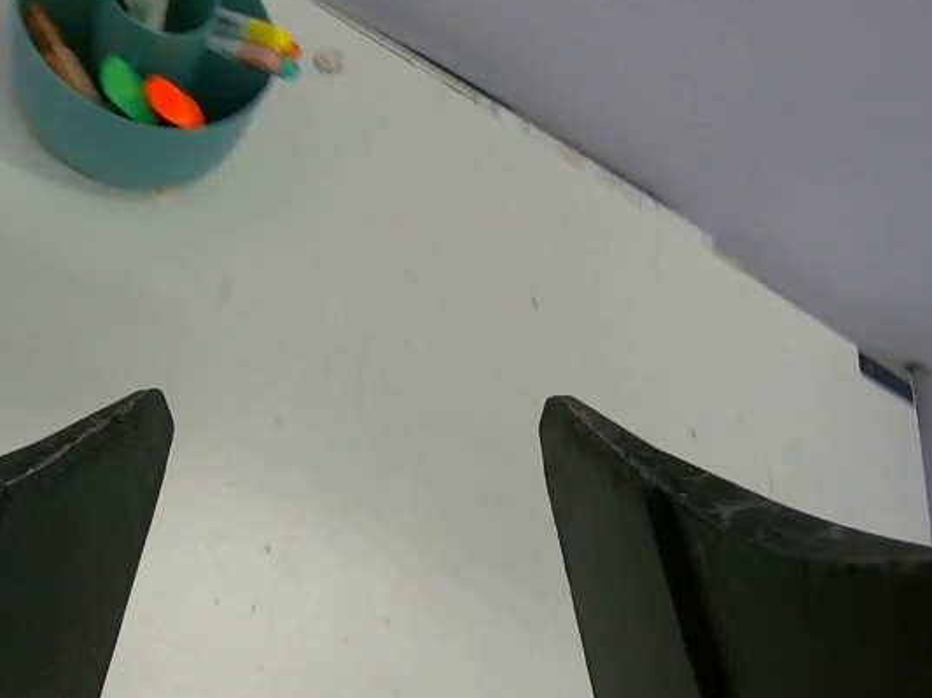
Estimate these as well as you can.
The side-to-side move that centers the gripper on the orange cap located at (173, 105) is 10.7 cm left.
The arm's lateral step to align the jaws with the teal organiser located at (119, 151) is 14.8 cm left.
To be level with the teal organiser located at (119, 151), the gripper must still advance 25.4 cm.
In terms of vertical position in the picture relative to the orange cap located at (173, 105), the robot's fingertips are further down.
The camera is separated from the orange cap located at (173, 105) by 37.3 cm.
